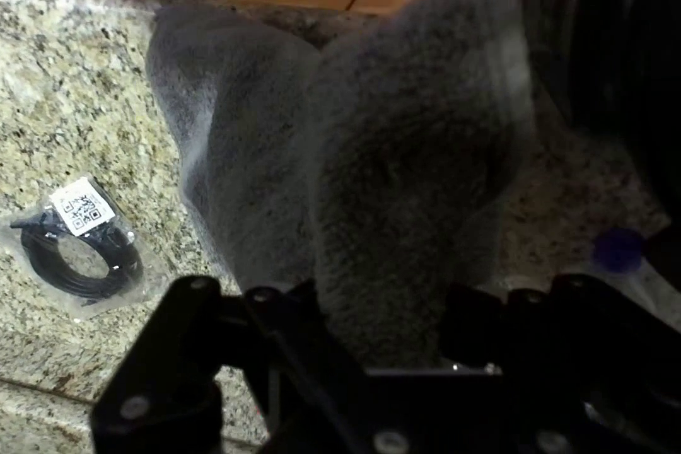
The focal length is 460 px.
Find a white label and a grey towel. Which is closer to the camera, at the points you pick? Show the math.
White label: pixel (82, 207), depth ≈ 48.5 cm
Grey towel: pixel (379, 118), depth ≈ 11.3 cm
Depths: 11.3 < 48.5
Closer: grey towel
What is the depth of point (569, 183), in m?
0.372
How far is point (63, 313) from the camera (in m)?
0.632
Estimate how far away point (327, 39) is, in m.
0.349
